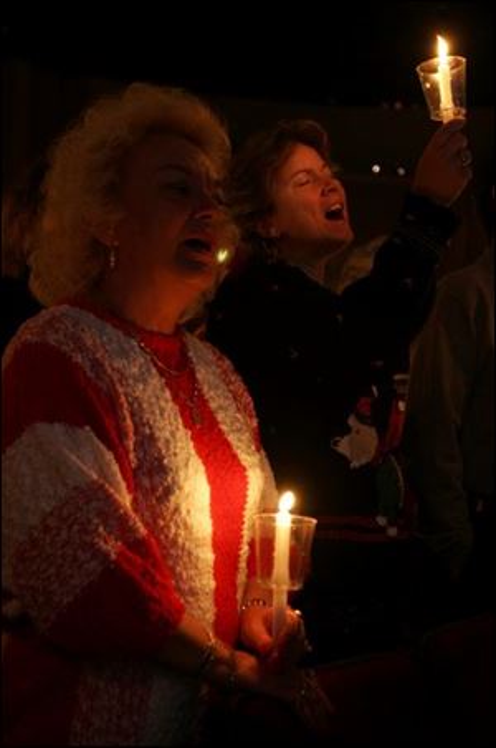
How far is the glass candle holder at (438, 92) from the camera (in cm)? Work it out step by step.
Endpoints: (446, 56), (446, 122)
Actual size ≈ 8.5 cm
Size in the image = 122 - 56 = 66 px
Focal length ≈ 2240 px
Distance from the camera = focal length · actual size / size in the image = 2240 · 8.5 / 66 = 288.5 cm
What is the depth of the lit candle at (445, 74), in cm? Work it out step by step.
Endpoints: (442, 36), (447, 122)
Actual size ≈ 11.2 cm
Size in the image = √((447 - 442)² + (122 - 36)²) = 86 px
Distance from the camera = focal length · actual size / size in the image = 2240 · 11.2 / 86 = 291.7 cm
